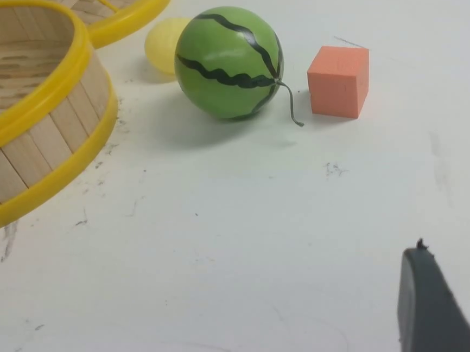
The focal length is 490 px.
Prompt: The watermelon ball at 228,54 less wide than 30 mm?
Options: Yes | No
Response: No

Prompt: Estimate depth: the watermelon ball at 228,54.
Options: 317 mm | 2942 mm | 1400 mm | 666 mm
Response: 317 mm

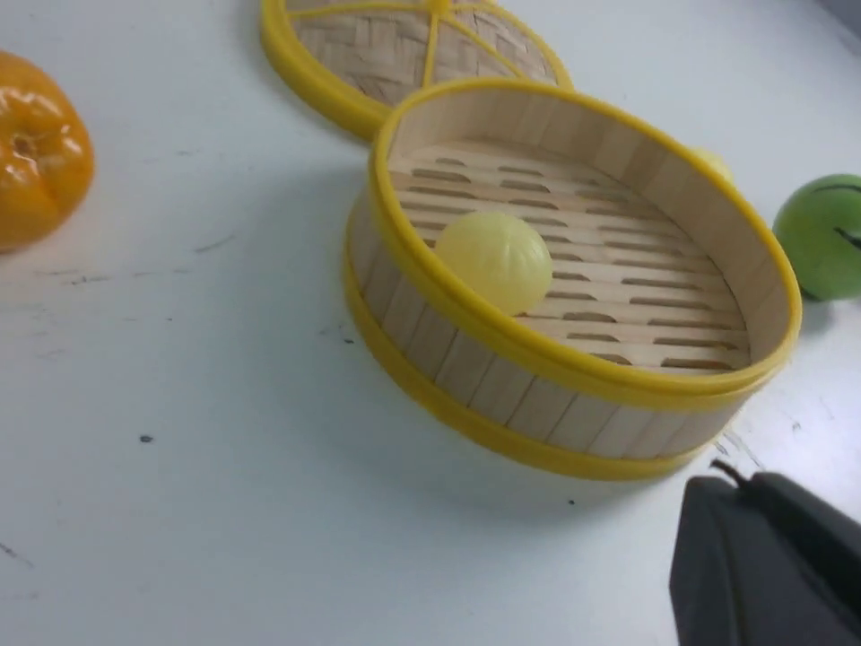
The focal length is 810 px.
Prompt: The steamer basket at 597,384 less wide than 400 mm?
Options: Yes | No
Response: Yes

Prompt: Estimate depth: the watermelon ball at 840,222.
Options: 852 mm | 480 mm | 270 mm
Response: 480 mm

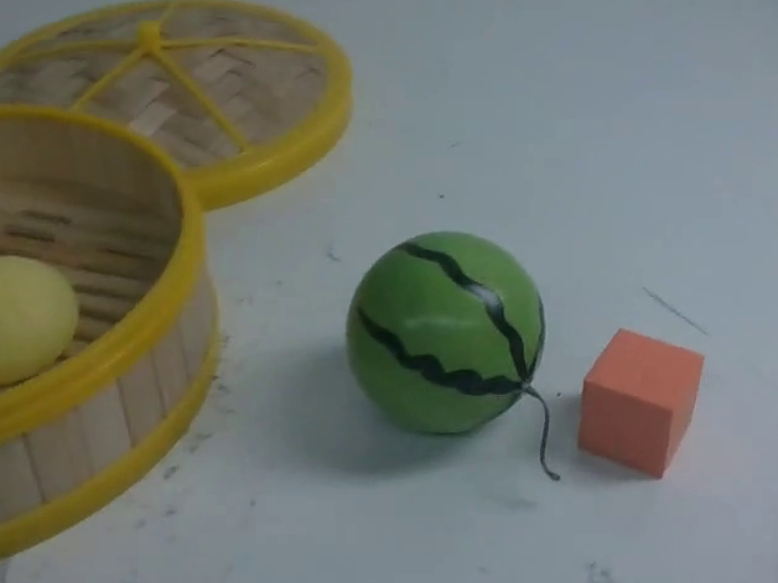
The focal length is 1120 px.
Prompt: Estimate depth: the watermelon ball at 447,307.
Options: 817 mm | 400 mm
Response: 400 mm

